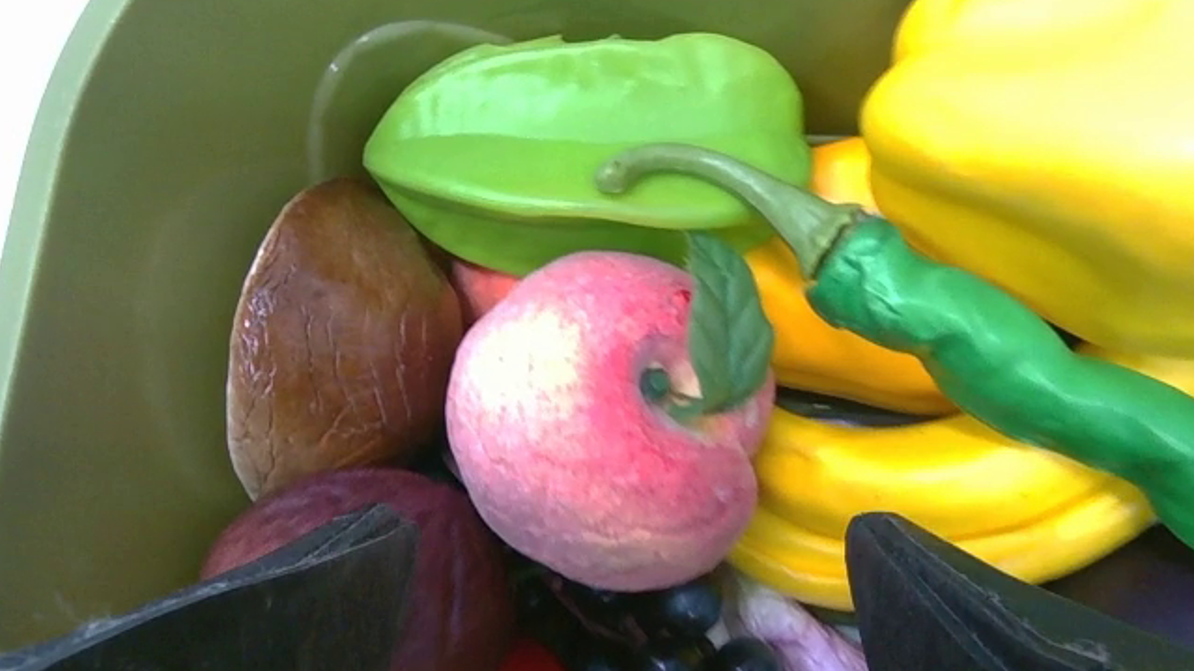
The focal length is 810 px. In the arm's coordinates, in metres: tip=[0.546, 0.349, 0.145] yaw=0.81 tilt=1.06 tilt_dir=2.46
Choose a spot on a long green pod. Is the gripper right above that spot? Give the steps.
Long green pod: pixel (1067, 402)
Going straight down, the gripper lands at: (627, 516)
Offset right in the image ≈ 0.081 m
Offset up in the image ≈ 0.021 m
Image right, in the arm's axes = (cos(yaw), sin(yaw)) = (cos(0.81), sin(0.81)) = (0.689, 0.724)
Image up, in the arm's axes = (-sin(yaw), cos(yaw)) = (-0.724, 0.689)
Move = offset right · image right + offset up · image up = 0.081 · (0.689, 0.724) + 0.021 · (-0.724, 0.689) = (0.041, 0.073) m
New position = tip + move = (0.546, 0.349) + (0.041, 0.073) = (0.587, 0.422) m
Distance to move = √(0.041² + 0.073²) = 0.084 m
Lined up (within 0.02 m)? 0.084 ≥ 0.02, so no
